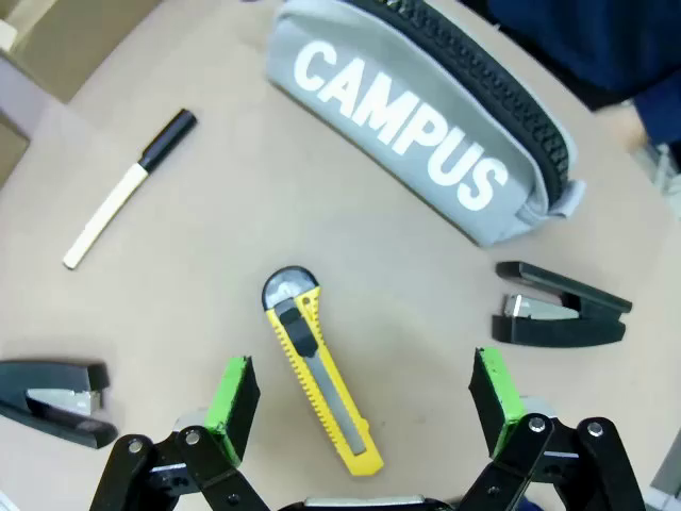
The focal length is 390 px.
In camera coordinates, the grey case located at x=426, y=139 has a depth of 0.227 m.
Seen from the camera, point x=152, y=182 lies at a depth of 0.242 m.
The depth of the knife located at x=320, y=373 is 0.236 m.
In this image, the depth of the marker located at x=129, y=191 is roughly 0.236 m.
A straight line from the grey case located at x=426, y=139 to point x=14, y=177 would be 0.316 m long.
